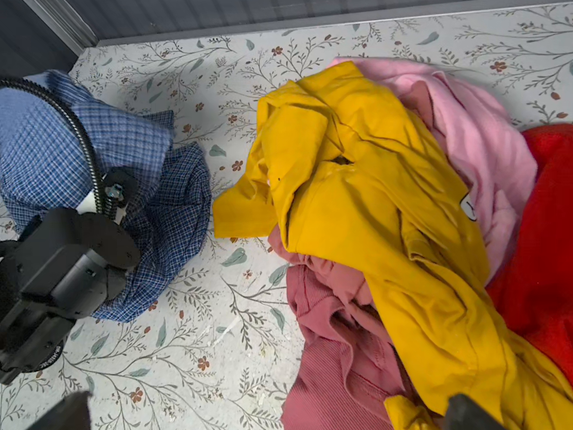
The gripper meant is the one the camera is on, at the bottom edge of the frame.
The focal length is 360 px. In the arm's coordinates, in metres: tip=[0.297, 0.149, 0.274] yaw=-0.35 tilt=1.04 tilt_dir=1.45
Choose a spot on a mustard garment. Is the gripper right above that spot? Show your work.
Mustard garment: pixel (383, 207)
Going straight down, the gripper lands at: (367, 423)
Offset right in the picture ≈ 0.039 m
Offset up in the picture ≈ 0.137 m
Picture right, in the arm's axes = (cos(yaw), sin(yaw)) = (cos(-0.35), sin(-0.35)) = (0.939, -0.343)
Picture up, in the arm's axes = (-sin(yaw), cos(yaw)) = (0.343, 0.939)
Move = offset right × picture right + offset up × picture up = 0.039 × (0.939, -0.343) + 0.137 × (0.343, 0.939) = (0.084, 0.115) m
Goal = tip + move = (0.297, 0.149) + (0.084, 0.115) = (0.381, 0.264) m
Distance to move = √(0.084² + 0.115²) = 0.142 m
Lined up (within 0.02 m)? 0.142 ≥ 0.02, so no
